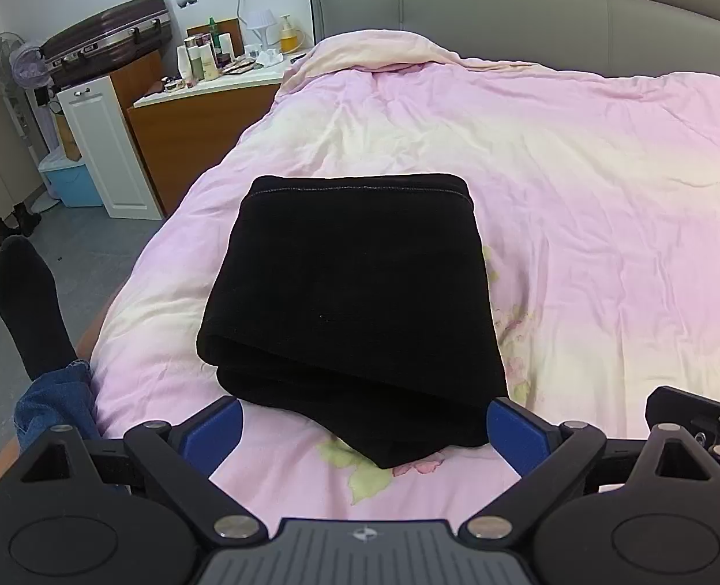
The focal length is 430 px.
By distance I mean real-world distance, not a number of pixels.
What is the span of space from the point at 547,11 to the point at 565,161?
0.71 m

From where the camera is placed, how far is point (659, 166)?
616 millimetres

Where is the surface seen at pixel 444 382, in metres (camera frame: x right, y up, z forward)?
(0.068, -0.072, 0.335)

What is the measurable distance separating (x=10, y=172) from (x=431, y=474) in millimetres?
2824

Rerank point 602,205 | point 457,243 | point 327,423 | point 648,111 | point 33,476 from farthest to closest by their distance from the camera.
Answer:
1. point 648,111
2. point 602,205
3. point 457,243
4. point 327,423
5. point 33,476

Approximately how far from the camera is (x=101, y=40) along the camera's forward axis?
1.21m

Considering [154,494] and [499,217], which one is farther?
[499,217]

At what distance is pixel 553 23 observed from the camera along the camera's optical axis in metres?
0.98

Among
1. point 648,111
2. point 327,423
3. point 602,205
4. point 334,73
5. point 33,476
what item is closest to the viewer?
point 33,476

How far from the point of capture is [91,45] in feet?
4.05

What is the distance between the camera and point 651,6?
2.703ft

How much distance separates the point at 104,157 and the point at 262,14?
0.93 meters

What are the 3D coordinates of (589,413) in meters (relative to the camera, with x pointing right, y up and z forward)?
(0.217, -0.114, 0.353)

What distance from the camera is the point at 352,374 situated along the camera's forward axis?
332mm

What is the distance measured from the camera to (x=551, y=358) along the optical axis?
1.319 feet

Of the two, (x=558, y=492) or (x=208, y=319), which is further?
(x=208, y=319)

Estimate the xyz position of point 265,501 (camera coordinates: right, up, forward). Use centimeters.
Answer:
(-7.8, -17.2, 31.9)

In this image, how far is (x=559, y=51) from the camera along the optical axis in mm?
1010

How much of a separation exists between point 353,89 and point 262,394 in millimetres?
740

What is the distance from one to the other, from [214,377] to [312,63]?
866mm

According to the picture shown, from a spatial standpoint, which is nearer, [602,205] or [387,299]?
[387,299]

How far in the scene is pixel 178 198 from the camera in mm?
1689

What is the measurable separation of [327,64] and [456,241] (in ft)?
2.46
